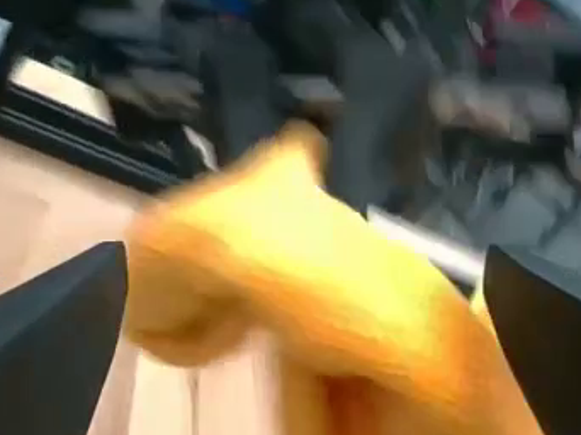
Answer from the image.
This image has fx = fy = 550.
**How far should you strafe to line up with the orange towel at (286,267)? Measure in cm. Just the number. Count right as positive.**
-0.5

